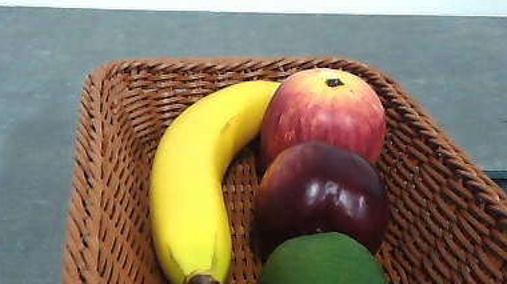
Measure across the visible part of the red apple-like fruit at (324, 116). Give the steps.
Actual size ~ 6.6 cm
Opposite edges: (263, 119), (385, 114)
Size in pixels = sqrt((385 - 263)**2 + (119 - 114)**2) = 122 px
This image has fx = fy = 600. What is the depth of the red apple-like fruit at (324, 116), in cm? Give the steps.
Depth = focal length * actual size / size in pixels = 600 * 6.6 / 122 = 32.5 cm
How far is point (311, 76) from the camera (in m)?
0.35
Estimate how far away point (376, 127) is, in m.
0.33
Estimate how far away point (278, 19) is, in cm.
69.9
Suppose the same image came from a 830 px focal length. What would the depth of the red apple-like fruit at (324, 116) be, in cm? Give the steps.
Depth = focal length * actual size / size in pixels = 830 * 6.6 / 122 = 44.9 cm
